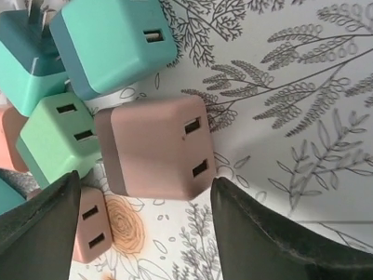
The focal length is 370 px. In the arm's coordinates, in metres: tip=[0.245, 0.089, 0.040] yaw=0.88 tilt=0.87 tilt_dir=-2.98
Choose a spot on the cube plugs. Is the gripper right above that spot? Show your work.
Cube plugs: at (153, 147)
Spot straight below the gripper: (148, 181)
Gap right in the image ≈ 0.001 m
Gap up in the image ≈ 0.015 m
Image right, in the arm's axes = (cos(yaw), sin(yaw)) = (cos(0.88), sin(0.88)) = (0.637, 0.771)
Image up, in the arm's axes = (-sin(yaw), cos(yaw)) = (-0.771, 0.637)
Move = gap right × image right + gap up × image up = 0.001 × (0.637, 0.771) + 0.015 × (-0.771, 0.637) = (-0.011, 0.010) m
Target = tip + move = (0.245, 0.089) + (-0.011, 0.010) = (0.234, 0.099) m
Length of the move = √((-0.011)² + 0.010²) = 0.015 m
Lined up (within 0.02 m)? 0.015 < 0.02, so yes
